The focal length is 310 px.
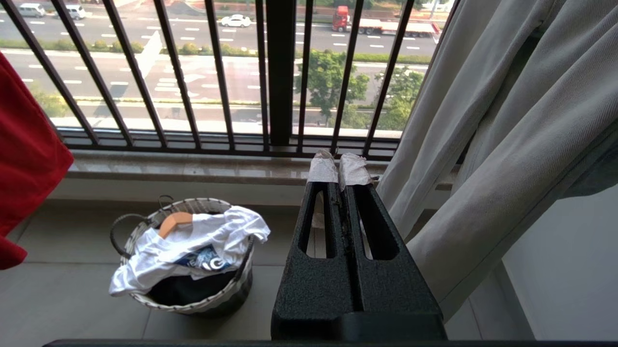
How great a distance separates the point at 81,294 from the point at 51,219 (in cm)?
32.9

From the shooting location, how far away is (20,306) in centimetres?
94.9

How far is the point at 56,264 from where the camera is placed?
3.364 ft

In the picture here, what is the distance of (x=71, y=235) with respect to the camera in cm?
108.4

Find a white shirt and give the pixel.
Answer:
(193,246)

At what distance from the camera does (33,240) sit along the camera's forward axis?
1.065 meters

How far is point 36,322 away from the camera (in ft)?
3.042

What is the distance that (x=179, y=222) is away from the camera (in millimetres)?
809

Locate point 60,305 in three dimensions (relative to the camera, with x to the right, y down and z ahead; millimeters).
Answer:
(-775, 409, 957)

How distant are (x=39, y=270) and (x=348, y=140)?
1.116 metres

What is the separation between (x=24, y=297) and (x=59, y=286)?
0.303ft

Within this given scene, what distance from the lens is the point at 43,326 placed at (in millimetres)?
921

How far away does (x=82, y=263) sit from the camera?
3.385ft

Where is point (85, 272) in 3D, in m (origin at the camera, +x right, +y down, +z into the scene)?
(-0.741, 0.326, 1.015)
